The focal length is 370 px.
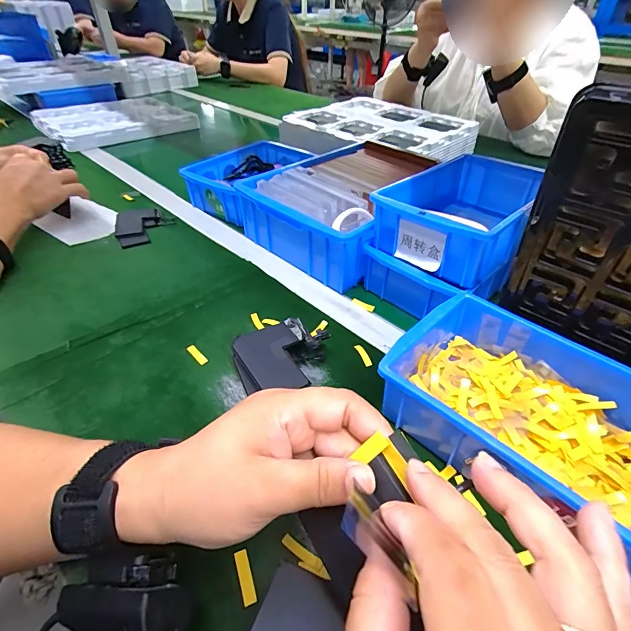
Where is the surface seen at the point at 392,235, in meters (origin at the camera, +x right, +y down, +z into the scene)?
(0.080, -0.083, 0.390)

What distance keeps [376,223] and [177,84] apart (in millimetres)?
1330

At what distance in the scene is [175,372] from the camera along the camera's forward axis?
1.165 feet

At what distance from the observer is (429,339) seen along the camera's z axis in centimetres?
32.6

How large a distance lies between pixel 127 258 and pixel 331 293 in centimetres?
28.7

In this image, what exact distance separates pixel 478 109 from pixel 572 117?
2.849 feet

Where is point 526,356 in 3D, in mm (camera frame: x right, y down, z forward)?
(184, 36, 327)

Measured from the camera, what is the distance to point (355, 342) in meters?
0.390

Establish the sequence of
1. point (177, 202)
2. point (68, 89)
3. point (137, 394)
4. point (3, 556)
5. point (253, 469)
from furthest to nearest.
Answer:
point (68, 89) > point (177, 202) > point (137, 394) > point (3, 556) > point (253, 469)

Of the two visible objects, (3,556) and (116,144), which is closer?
(3,556)

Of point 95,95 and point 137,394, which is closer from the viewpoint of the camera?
point 137,394

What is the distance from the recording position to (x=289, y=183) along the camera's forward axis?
51.4 cm

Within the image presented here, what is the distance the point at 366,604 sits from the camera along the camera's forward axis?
12.6 centimetres

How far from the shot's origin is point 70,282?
18.19 inches

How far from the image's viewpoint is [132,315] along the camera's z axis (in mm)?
412

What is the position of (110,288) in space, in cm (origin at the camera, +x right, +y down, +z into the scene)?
(-24.8, -3.3, 45.2)

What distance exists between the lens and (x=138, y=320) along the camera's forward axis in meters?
0.407

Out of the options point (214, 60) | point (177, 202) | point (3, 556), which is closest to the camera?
point (3, 556)

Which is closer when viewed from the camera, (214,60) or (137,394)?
(137,394)

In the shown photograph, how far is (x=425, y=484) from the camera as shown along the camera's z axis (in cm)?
14.6

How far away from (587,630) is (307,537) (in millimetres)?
176

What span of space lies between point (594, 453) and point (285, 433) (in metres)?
0.237

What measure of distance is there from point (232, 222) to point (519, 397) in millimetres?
479
